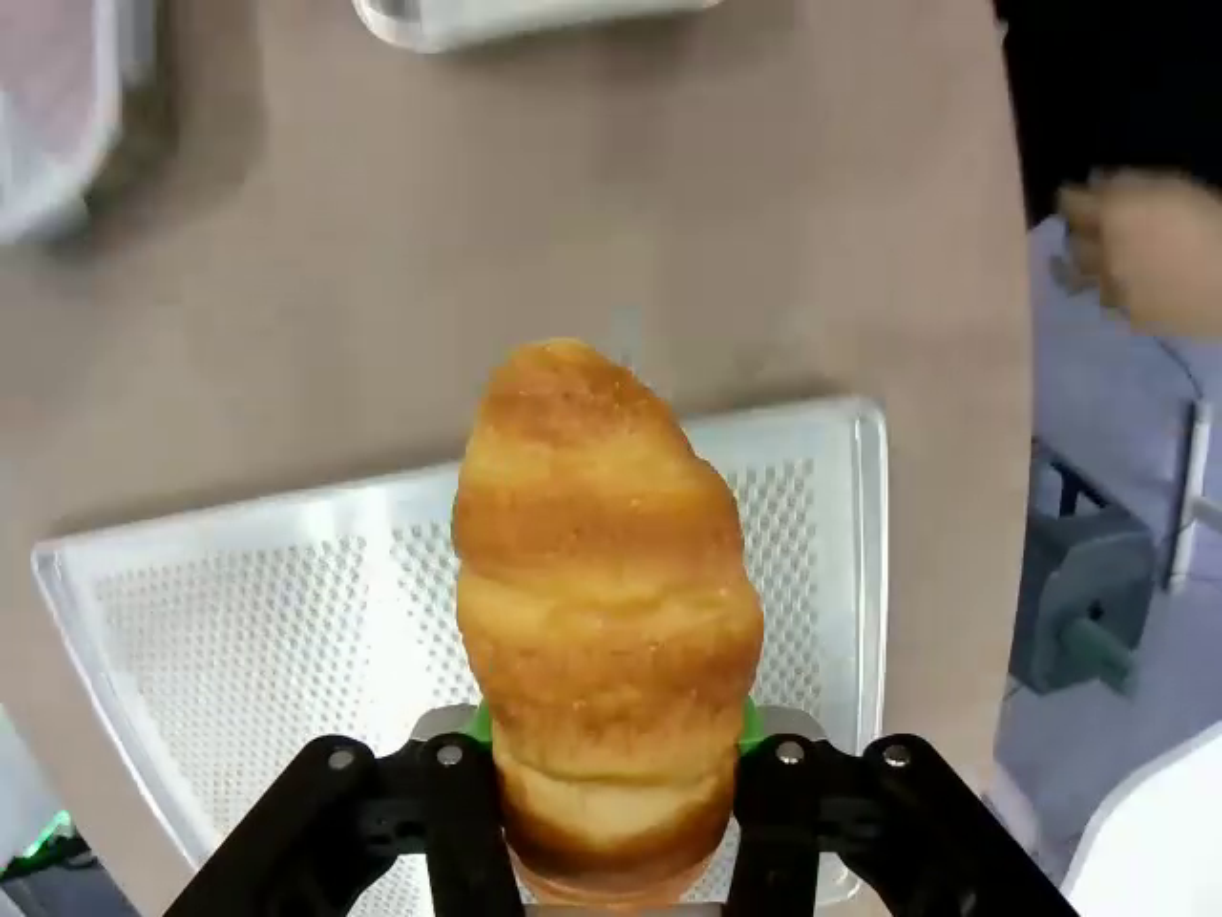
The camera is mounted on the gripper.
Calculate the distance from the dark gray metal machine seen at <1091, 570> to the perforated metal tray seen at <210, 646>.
1.069 meters

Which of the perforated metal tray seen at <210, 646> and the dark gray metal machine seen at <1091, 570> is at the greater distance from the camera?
the dark gray metal machine

